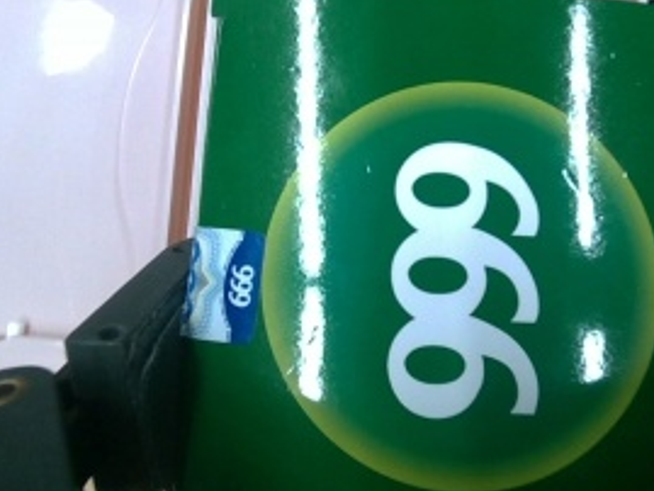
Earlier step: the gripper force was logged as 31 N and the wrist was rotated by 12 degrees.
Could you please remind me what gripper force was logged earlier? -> The logged gripper force was 31 N.
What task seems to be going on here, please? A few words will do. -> Handling or inspecting a glossy printed item
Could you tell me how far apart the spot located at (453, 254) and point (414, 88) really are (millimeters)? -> 25 millimeters
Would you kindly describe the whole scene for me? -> A glossy printed surface fills most of the view, with a yellow-edged circle containing large white curved characters turned on their side. A small blue and white label sits at its left edge, next to a dark gripper part. Bright light reflections streak across the surface, and a pale, pinkish-white area is visible at the left.
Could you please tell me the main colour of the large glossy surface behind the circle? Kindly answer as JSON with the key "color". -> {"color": "green"}
